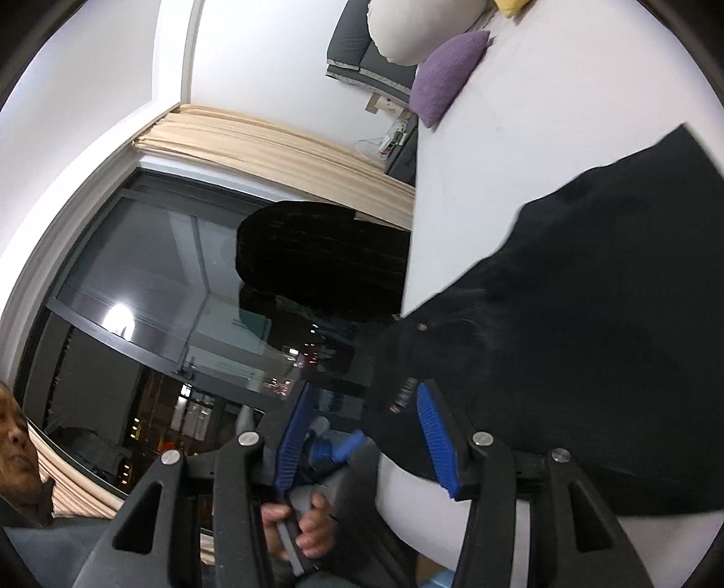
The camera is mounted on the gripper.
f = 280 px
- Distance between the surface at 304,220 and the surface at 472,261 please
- Roughly 1060 mm in a straight line.
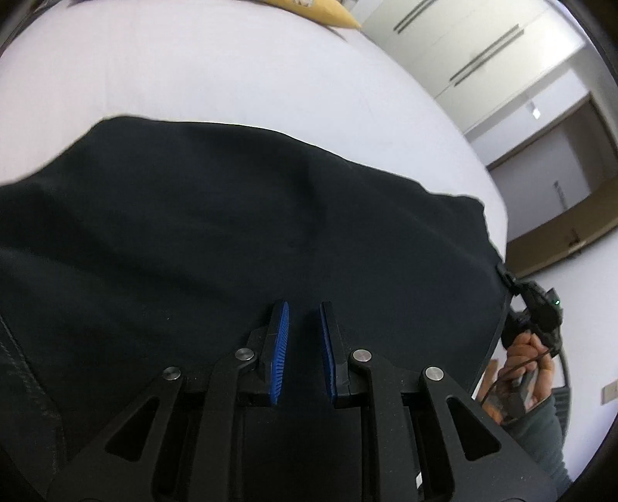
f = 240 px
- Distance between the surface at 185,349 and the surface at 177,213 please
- Roughly 65 mm in a straight line.
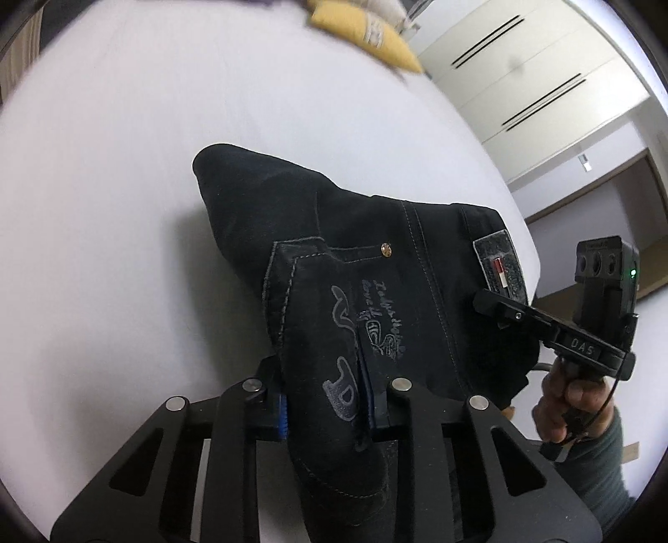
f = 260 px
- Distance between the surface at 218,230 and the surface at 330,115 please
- Roughly 257 mm in a straight line.
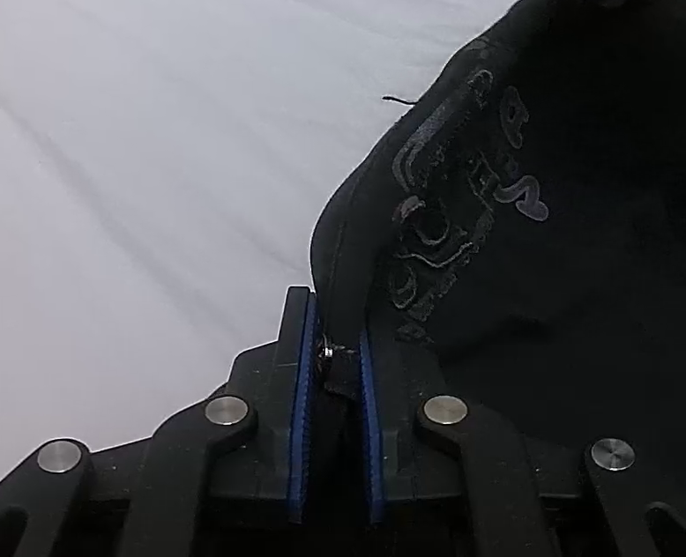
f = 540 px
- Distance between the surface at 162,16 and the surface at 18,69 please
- Roughly 110 mm in a straight line.
